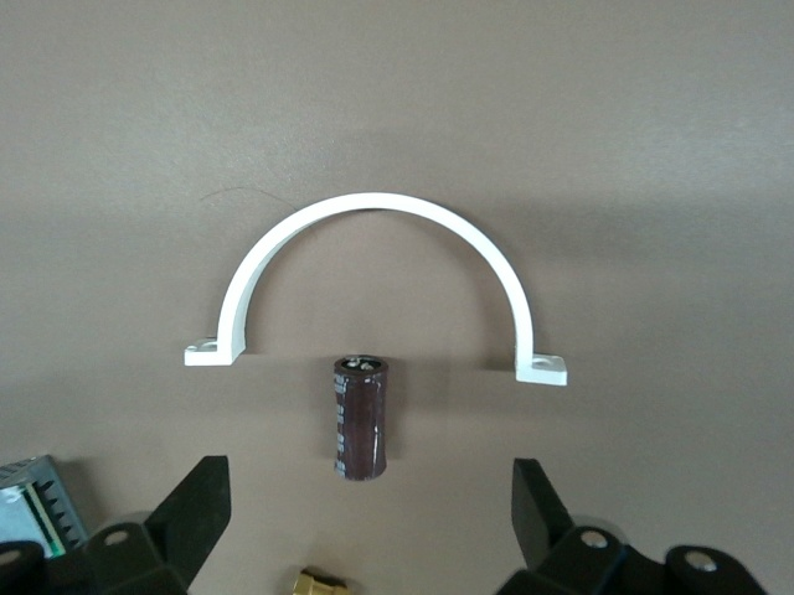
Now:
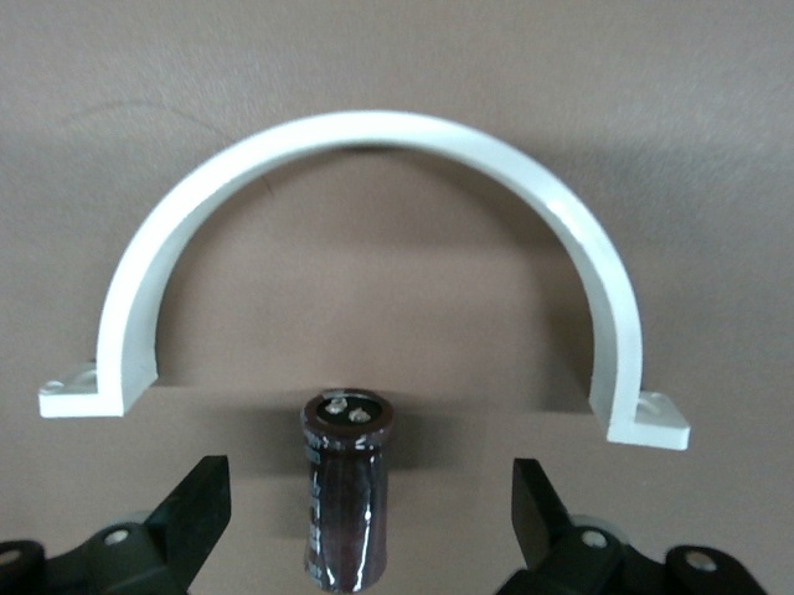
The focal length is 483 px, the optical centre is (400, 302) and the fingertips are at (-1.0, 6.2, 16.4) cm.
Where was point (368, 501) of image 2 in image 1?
[374, 419]
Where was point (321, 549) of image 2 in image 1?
[345, 449]
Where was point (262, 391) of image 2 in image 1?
[308, 355]
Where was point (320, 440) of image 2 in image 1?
[343, 379]
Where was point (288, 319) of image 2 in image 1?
[324, 311]
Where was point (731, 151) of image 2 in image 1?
[588, 206]
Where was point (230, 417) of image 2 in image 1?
[288, 372]
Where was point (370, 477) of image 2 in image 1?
[374, 403]
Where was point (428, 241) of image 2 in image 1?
[408, 263]
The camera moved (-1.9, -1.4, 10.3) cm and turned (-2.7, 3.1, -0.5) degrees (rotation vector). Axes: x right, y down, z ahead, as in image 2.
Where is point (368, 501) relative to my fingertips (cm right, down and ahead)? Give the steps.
Same point in image 1: (374, 419)
Lens distortion: small
With the camera's turn undone = (374, 419) rotated by (2.7, -3.1, 0.5) degrees = (347, 395)
Disparity in y = 395 − 501 = -106 px
Pixels from centre = 395 − 302 = 93 px
Depth = (focal length × move down − pixels from centre × move ahead) / disparity = (483 × (-1.4) − 93 × 10.3) / (-106) = (-676.2 − 957.9) / (-106) = -1634.1 / (-106) = 15.4 cm
Right of the camera = (x − centre x) × depth / focal length = (368 − 400) × 15.4 / 483 = -1.0 cm
Down from the camera = (y − centre y) × depth / focal length = (501 − 302) × 15.4 / 483 = 6.3 cm
From the fingertips = (right, down, depth) − fingertips = (-1.0, 6.3, 15.4) − (-1.0, 6.2, 16.4) = (0.0, 0.1, -1.0) cm
Between the fingers? yes
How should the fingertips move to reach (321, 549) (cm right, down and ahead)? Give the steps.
Same point in image 1: (345, 449)
Lens distortion: small
With the camera's turn undone = (345, 449) rotated by (2.7, -3.1, 0.5) degrees = (318, 425)
Disparity in y = 425 − 549 = -124 px
Pixels from centre = 425 − 302 = 123 px
Depth = (focal length × move down − pixels from centre × move ahead) / disparity = (483 × (-1.4) − 123 × 10.3) / (-124) = (-676.2 − 1266.9) / (-124) = -1943.1 / (-124) = 15.7 cm
Right of the camera = (x − centre x) × depth / focal length = (321 − 400) × 15.7 / 483 = -2.6 cm
Down from the camera = (y − centre y) × depth / focal length = (549 − 302) × 15.7 / 483 = 8.0 cm
From the fingertips = (right, down, depth) − fingertips = (-2.6, 8.0, 15.7) − (-1.0, 6.2, 16.4) = (-1.6, 1.8, -0.7) cm
Between the fingers? maybe
